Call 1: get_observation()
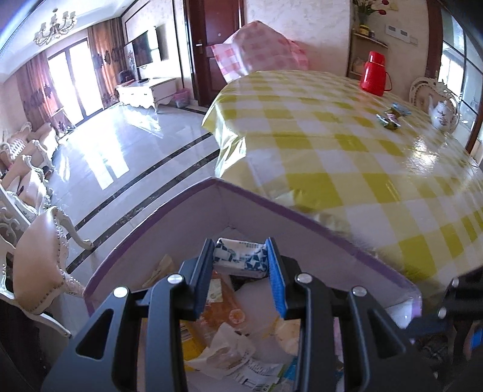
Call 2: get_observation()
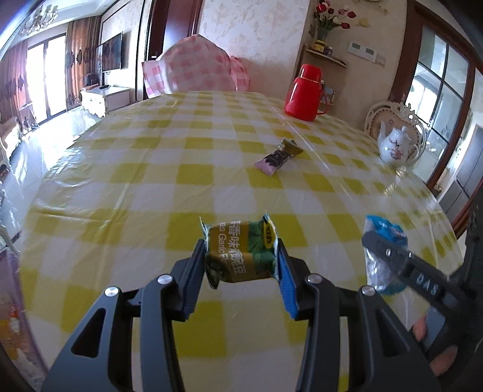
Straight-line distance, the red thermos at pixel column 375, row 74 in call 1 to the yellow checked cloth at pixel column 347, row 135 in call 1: 71 centimeters.
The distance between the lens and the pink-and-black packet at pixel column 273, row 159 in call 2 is 32 centimeters.
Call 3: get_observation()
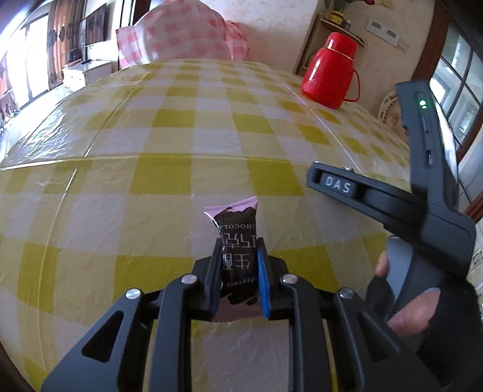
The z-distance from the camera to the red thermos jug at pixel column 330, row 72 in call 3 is 37 centimeters.
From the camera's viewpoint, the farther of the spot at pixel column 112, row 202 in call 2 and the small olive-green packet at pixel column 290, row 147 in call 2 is the small olive-green packet at pixel column 290, row 147 in call 2.
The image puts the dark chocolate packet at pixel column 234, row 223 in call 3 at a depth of 11 centimeters.
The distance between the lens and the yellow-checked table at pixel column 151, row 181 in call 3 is 15 centimeters.
